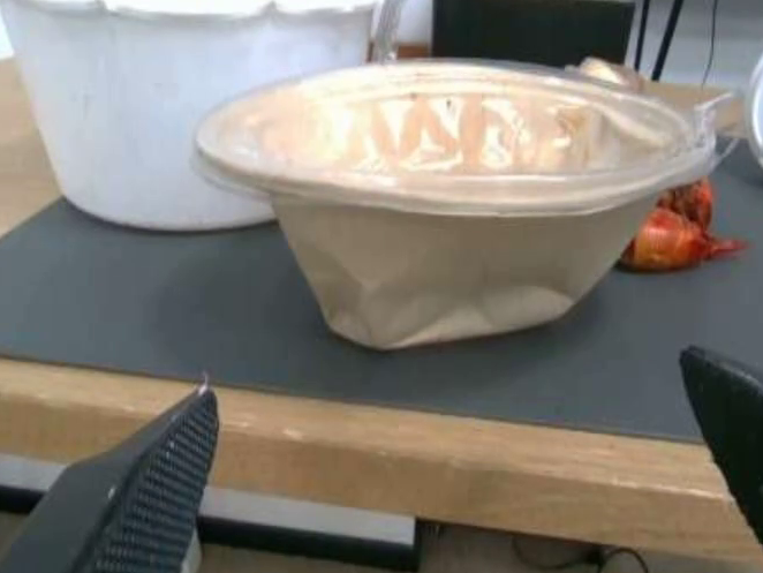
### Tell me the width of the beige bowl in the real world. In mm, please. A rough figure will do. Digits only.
161

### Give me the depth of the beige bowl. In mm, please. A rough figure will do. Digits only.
163

